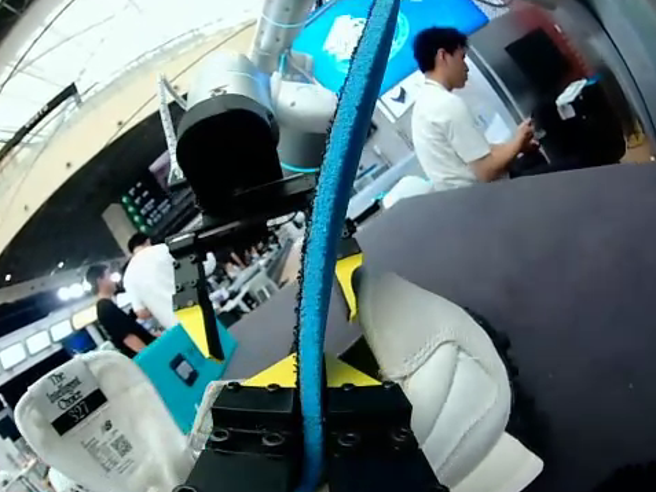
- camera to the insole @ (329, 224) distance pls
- about 69 mm
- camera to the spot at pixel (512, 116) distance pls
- about 1361 mm
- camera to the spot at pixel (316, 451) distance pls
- about 67 mm
